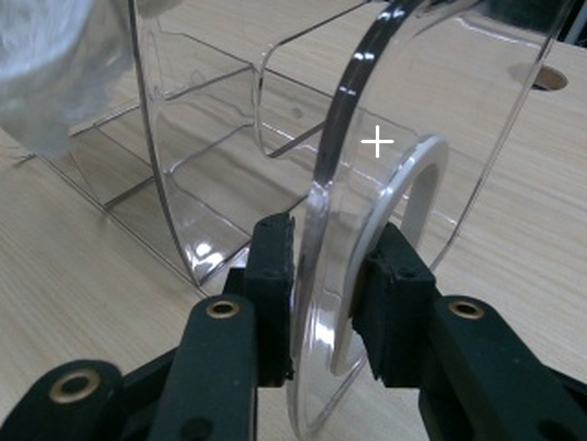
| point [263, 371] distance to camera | 78mm |
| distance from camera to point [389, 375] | 78mm |
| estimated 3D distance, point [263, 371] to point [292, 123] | 228mm |
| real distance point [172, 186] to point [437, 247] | 155mm |
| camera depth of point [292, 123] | 283mm |
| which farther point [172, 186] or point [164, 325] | point [172, 186] |
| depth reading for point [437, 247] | 210mm |
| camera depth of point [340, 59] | 351mm |
